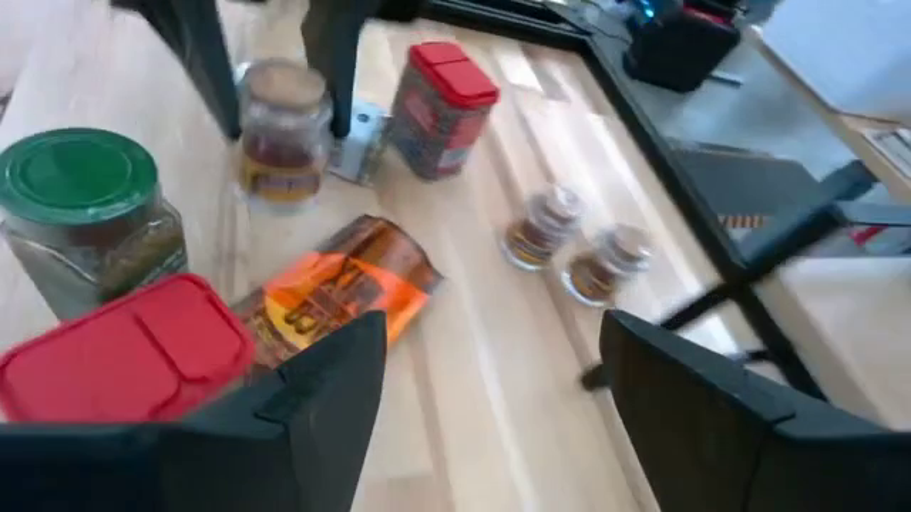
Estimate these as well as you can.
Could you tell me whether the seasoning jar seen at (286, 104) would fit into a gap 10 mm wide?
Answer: nope
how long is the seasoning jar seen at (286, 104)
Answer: 58 mm
